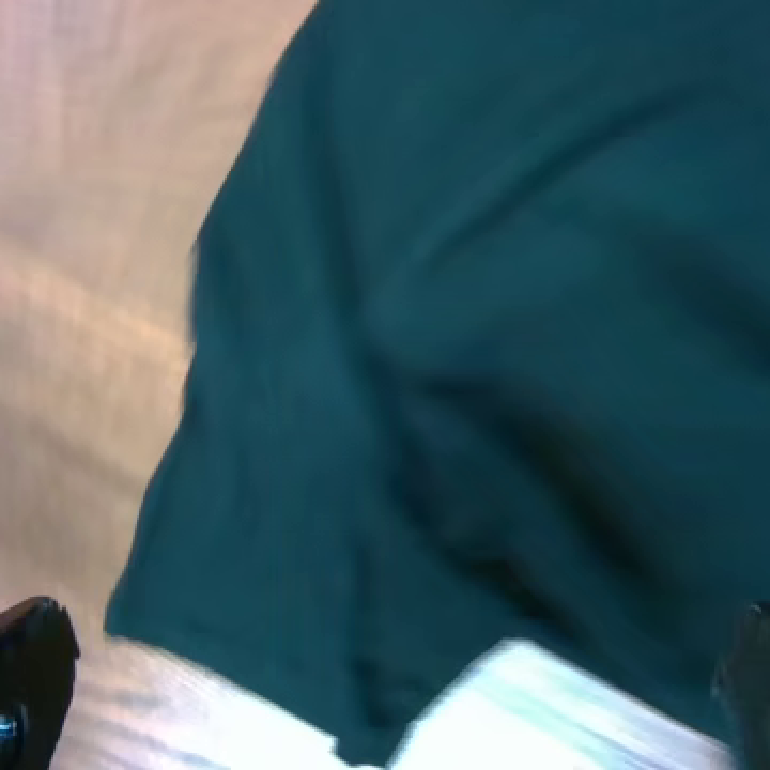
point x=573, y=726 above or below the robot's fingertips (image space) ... below
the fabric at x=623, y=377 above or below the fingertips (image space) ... above
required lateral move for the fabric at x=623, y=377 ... right
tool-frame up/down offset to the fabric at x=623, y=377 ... down by 3.7 cm
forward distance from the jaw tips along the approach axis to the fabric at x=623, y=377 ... 17.1 cm
